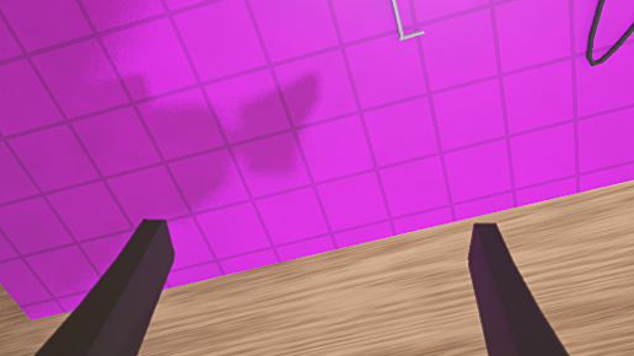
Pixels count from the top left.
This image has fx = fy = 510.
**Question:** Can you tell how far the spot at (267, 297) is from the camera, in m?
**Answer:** 0.437

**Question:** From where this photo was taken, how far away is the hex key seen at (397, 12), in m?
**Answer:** 0.302

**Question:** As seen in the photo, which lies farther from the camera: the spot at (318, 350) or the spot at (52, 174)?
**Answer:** spot at (318, 350)

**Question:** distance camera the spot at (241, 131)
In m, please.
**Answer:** 0.350

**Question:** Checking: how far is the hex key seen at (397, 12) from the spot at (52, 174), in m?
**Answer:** 0.262

